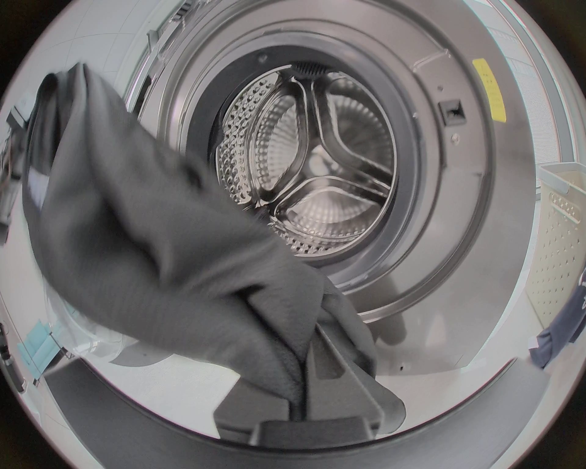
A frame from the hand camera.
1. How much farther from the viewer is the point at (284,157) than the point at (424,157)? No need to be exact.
0.34 m
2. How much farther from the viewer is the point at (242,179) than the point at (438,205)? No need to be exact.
0.38 m
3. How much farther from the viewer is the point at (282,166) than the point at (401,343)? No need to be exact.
0.27 m
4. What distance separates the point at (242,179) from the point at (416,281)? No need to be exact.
0.51 m
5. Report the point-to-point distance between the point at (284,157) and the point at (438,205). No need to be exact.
0.42 m
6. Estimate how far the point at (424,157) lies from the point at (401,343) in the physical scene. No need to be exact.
0.25 m
